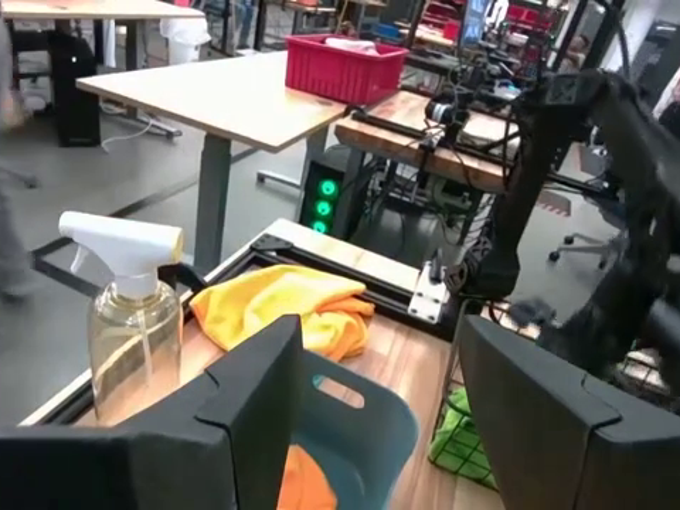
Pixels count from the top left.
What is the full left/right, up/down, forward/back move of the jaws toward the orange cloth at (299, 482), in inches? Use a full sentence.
The end effector reaches the orange cloth at (299, 482) with its fingertips after moving 2.2 in to the left, 12.1 in down and 9.9 in forward.

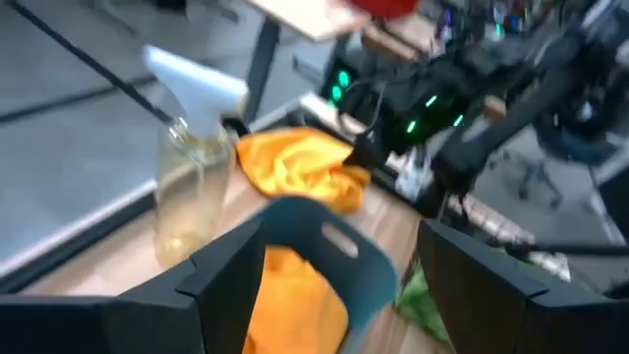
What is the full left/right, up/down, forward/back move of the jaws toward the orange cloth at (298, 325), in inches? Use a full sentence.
The end effector reaches the orange cloth at (298, 325) with its fingertips after moving 1.2 in to the left, 8.7 in down and 7.2 in forward.

